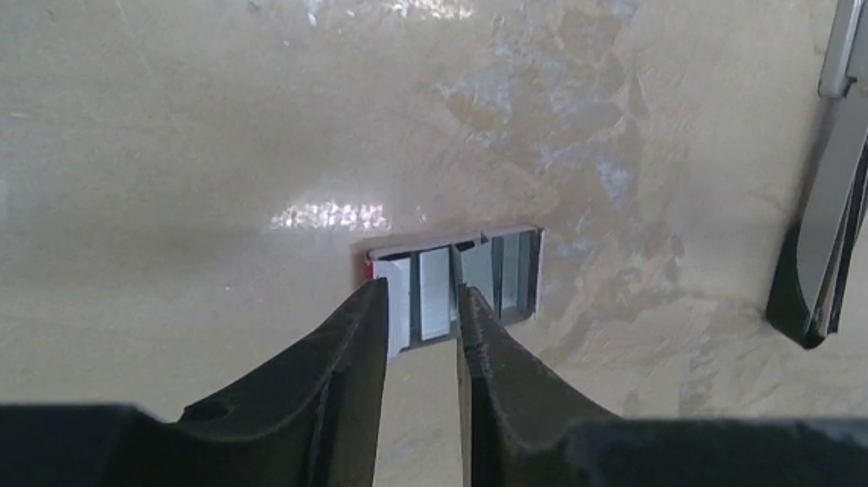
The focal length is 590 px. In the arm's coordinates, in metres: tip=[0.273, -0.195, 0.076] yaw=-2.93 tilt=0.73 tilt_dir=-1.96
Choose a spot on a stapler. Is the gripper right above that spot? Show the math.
Stapler: pixel (858, 87)
Where the gripper would land: (343, 226)
Offset right in the picture ~ 0.263 m
Offset up in the picture ~ 0.043 m
Picture right, in the arm's axes = (cos(yaw), sin(yaw)) = (cos(-2.93), sin(-2.93)) = (-0.978, -0.210)
Picture up, in the arm's axes = (-sin(yaw), cos(yaw)) = (0.210, -0.978)
Move = offset right * picture right + offset up * picture up = 0.263 * (-0.978, -0.210) + 0.043 * (0.210, -0.978) = (-0.248, -0.097) m
New position = tip + move = (0.273, -0.195) + (-0.248, -0.097) = (0.025, -0.292) m
Length of the move = sqrt((-0.248)**2 + (-0.097)**2) = 0.266 m
Lined up (within 0.02 m)? 0.266 >= 0.02, so no
